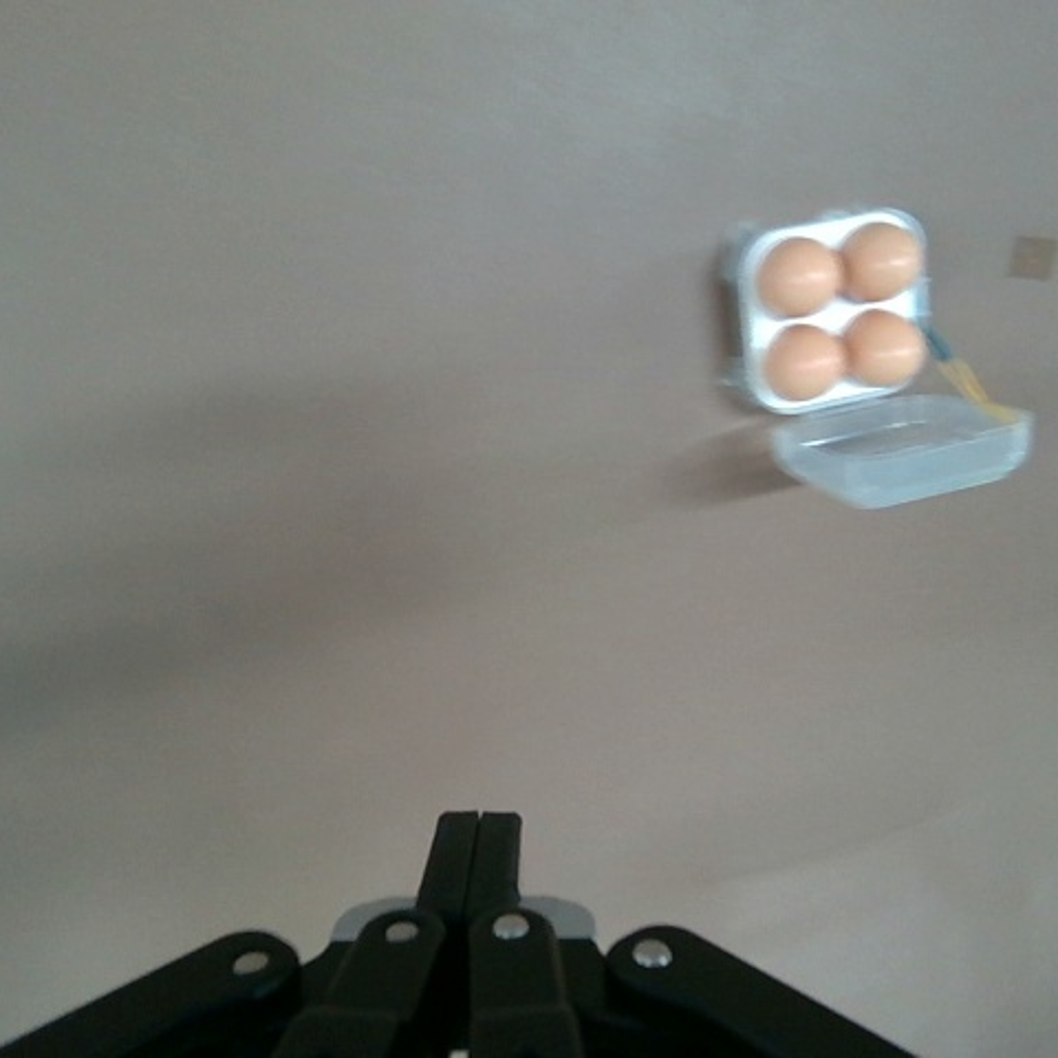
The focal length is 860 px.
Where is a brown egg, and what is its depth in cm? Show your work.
Position in the image: (799, 276)
Endpoints: (757, 277), (840, 277)
Span in the image = 840 - 757 = 83 px
True span ≈ 4.4 cm
Depth = focal length * true span / span in the image = 860 * 4.4 / 83 = 45.6 cm
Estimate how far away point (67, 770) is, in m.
0.504
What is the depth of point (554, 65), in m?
0.430
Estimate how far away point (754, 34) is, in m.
0.443
